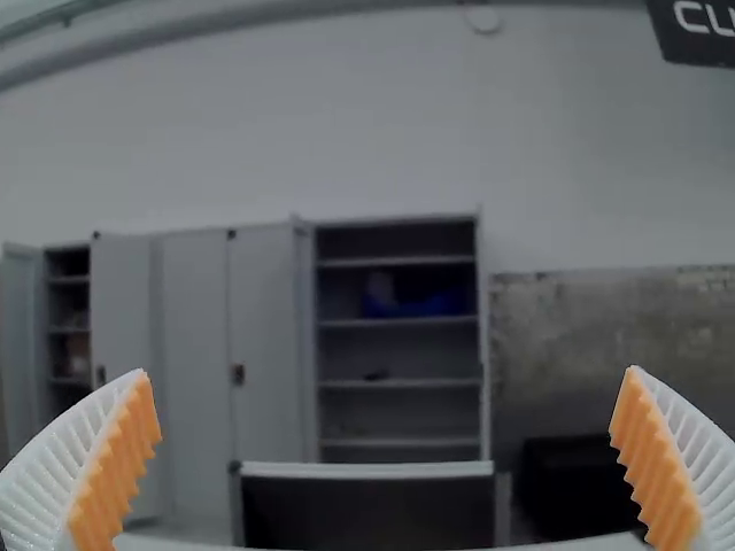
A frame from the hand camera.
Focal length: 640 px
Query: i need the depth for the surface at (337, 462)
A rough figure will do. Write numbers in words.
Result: Three hundred ninety-five centimetres
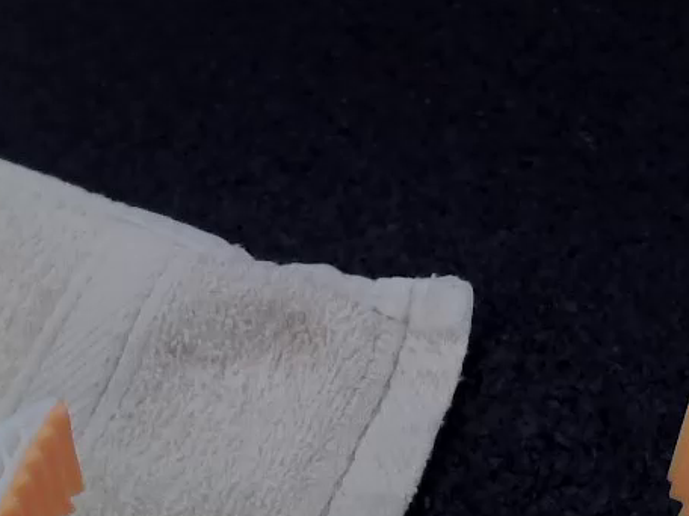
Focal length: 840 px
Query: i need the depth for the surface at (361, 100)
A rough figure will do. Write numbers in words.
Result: Twenty-one centimetres
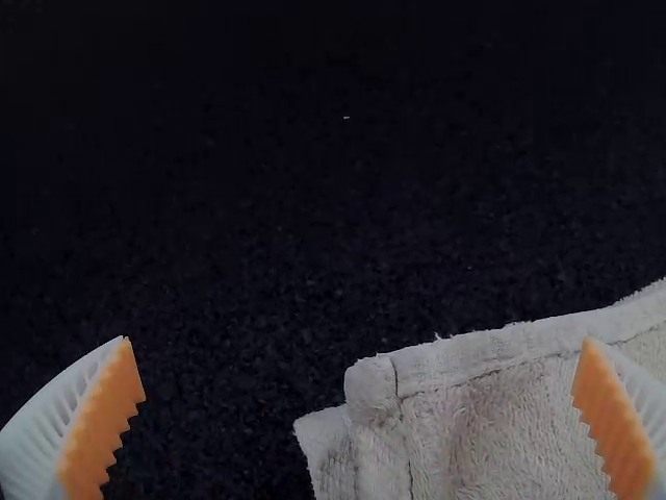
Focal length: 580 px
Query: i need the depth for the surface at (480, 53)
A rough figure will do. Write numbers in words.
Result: Twenty-five centimetres
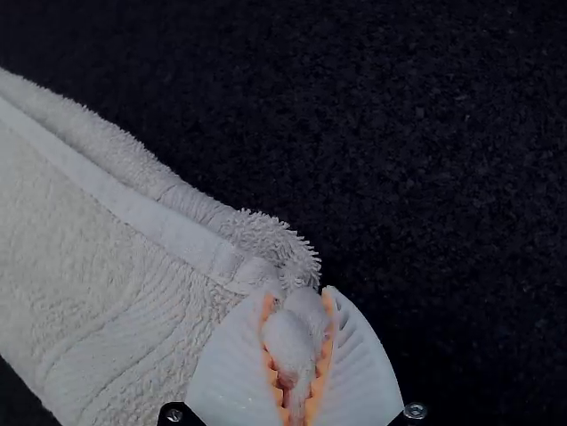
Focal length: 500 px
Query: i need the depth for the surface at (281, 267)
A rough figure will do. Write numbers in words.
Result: Thirteen centimetres
